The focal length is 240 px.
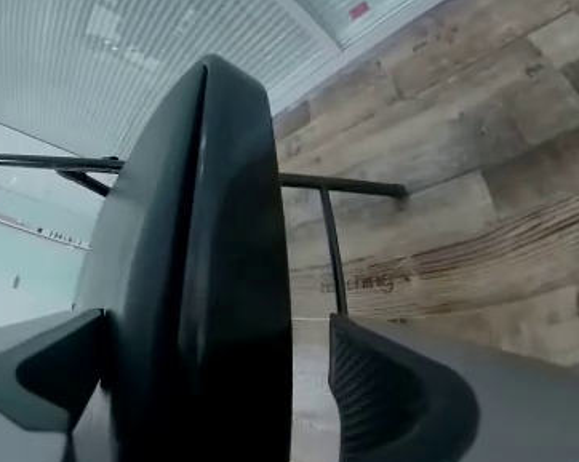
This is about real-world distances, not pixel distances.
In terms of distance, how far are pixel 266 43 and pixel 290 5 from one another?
0.14 m

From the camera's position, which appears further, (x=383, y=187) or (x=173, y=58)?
(x=173, y=58)

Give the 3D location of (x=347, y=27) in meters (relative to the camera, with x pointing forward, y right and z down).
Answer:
(0.523, 0.186, -0.517)

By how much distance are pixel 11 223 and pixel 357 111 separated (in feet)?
15.09

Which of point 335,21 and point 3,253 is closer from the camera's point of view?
point 335,21

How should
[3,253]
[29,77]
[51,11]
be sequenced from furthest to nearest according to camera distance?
[3,253]
[29,77]
[51,11]

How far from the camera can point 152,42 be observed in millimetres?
482

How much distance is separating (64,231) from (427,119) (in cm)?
315.8

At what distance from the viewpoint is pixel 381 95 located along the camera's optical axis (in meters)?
0.52

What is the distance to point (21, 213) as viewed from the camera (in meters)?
1.53

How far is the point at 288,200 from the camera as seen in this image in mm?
636

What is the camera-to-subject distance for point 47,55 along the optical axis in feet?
1.27

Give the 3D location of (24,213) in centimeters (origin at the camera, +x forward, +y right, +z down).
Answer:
(152.7, -265.9, -9.1)

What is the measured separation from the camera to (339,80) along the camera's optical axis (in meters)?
0.62

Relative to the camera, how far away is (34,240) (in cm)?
243.2

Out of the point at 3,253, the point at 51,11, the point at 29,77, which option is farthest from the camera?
the point at 3,253

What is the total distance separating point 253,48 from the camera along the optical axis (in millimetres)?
571

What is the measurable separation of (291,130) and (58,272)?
4228mm

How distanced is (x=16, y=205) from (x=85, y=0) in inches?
92.50

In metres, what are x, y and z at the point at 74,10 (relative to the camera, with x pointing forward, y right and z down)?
(0.311, -0.535, -0.594)

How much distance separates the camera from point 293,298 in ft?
1.79

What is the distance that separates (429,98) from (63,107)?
3.907ft
